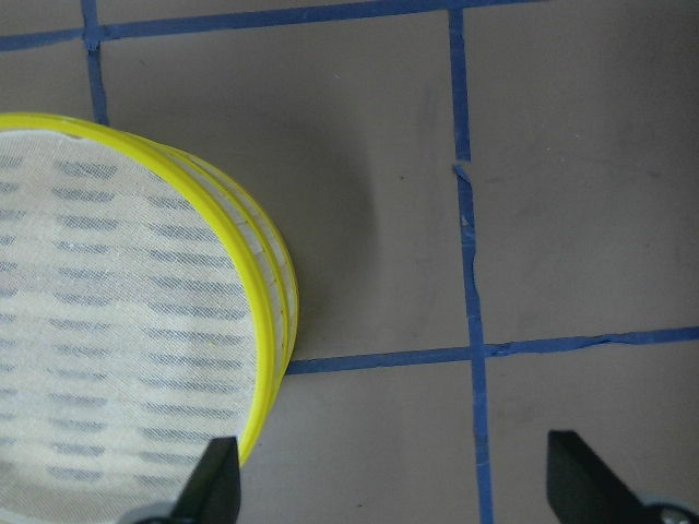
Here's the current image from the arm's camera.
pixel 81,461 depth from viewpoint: 0.280 m
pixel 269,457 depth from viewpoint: 0.370 m
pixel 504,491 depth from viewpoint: 0.373 m
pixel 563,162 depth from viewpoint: 0.344 m
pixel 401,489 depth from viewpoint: 0.373 m
